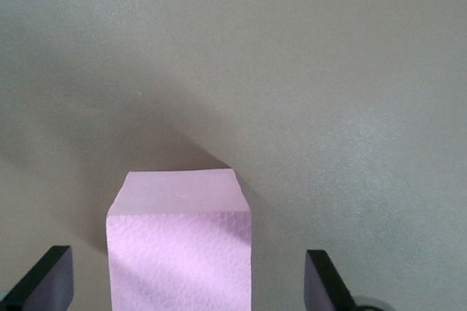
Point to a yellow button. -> This photo doesn't show any yellow button.
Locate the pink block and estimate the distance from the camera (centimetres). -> (182, 273), 16 cm
